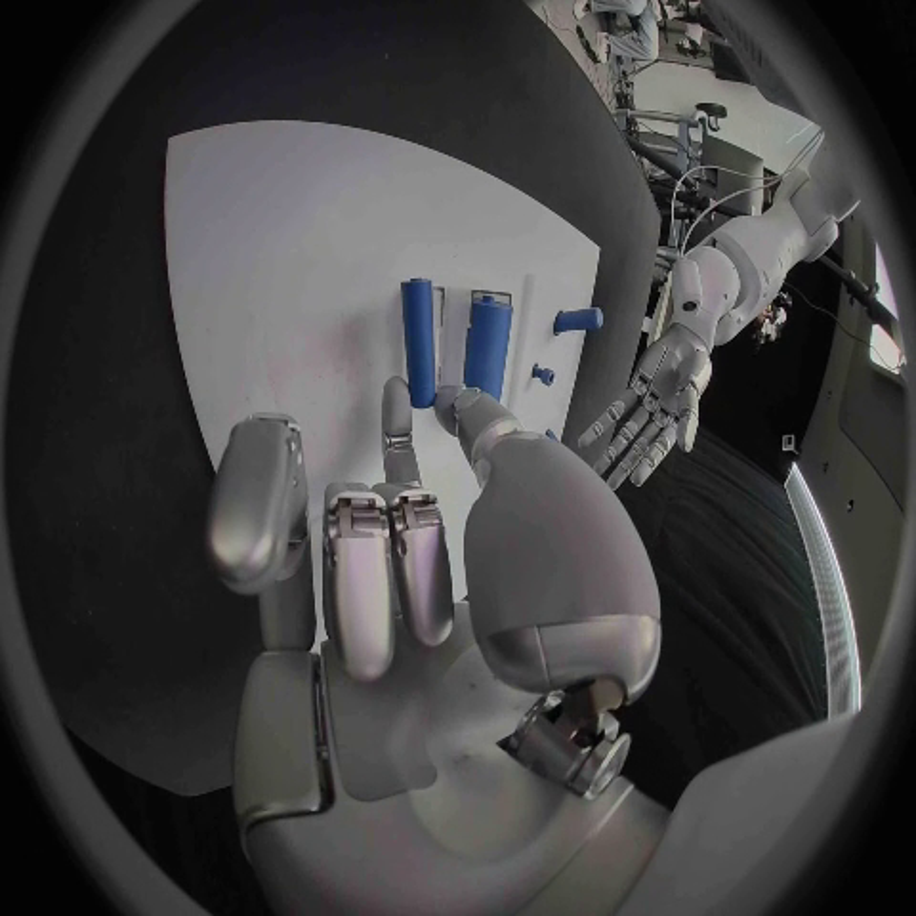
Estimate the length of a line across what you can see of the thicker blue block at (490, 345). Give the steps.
True size ≈ 2.6 cm
Opposite edges: (465, 342), (507, 347)
Size in pixels = √((507 − 465)² + (347 − 342)²) = 42 px
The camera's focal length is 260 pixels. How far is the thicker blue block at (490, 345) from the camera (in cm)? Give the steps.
Depth = focal length × true size / size in pixels = 260 × 2.6 / 42 = 16.1 cm
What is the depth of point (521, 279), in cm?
18.4
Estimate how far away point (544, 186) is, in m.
0.165
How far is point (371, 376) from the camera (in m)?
0.137
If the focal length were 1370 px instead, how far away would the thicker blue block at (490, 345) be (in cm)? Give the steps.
Depth = focal length × true size / size in pixels = 1370 × 2.6 / 42 = 84.8 cm
